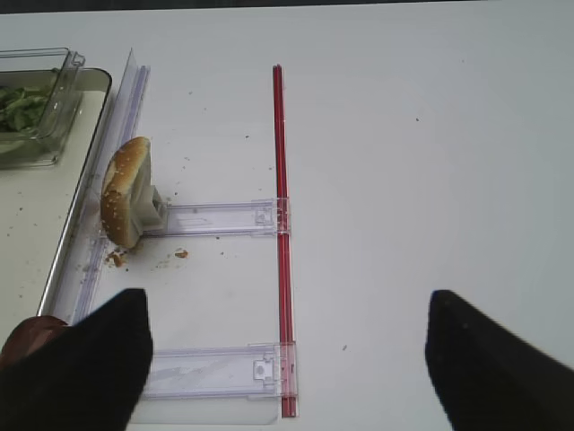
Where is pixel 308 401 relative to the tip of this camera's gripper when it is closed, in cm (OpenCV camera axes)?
(1.4, 10.9, 19.5)

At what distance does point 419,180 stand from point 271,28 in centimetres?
30.6

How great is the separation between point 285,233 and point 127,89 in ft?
0.894

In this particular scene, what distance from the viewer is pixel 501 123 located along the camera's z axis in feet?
1.575

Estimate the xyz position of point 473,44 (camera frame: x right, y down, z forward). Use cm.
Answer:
(23.4, -20.1, 56.3)

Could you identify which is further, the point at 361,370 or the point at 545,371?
the point at 361,370

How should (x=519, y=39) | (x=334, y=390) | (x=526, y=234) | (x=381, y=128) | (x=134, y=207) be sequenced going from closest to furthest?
1. (x=334, y=390)
2. (x=134, y=207)
3. (x=526, y=234)
4. (x=381, y=128)
5. (x=519, y=39)

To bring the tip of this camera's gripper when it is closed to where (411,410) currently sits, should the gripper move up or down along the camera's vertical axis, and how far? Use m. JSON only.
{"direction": "down", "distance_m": 0.114}

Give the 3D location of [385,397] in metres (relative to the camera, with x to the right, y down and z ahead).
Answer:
(0.068, 0.140, 0.316)

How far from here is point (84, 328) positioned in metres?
0.093

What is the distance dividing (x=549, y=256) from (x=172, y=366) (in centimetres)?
32.6

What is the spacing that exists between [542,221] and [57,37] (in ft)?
2.008

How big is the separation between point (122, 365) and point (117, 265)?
30.0 centimetres

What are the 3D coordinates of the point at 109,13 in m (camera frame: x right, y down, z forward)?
(-0.250, -0.261, 0.614)

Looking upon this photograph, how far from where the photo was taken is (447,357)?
10.6 cm

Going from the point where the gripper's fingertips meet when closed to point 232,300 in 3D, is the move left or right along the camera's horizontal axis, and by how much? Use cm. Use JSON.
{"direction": "left", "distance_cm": 4.7}

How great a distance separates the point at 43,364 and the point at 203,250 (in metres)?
0.310

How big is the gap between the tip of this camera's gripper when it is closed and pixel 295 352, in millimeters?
230

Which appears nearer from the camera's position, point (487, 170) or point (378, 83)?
point (487, 170)

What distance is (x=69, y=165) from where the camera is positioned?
44.8 centimetres

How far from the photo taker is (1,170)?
17.44 inches

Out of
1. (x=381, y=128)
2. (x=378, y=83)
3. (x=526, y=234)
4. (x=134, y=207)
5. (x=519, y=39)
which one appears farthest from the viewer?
(x=519, y=39)

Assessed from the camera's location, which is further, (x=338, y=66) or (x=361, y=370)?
(x=338, y=66)

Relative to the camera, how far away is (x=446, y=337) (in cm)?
10.7

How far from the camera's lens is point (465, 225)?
40.3 centimetres

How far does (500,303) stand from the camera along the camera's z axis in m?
0.359

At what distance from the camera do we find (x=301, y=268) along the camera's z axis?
37.8 cm
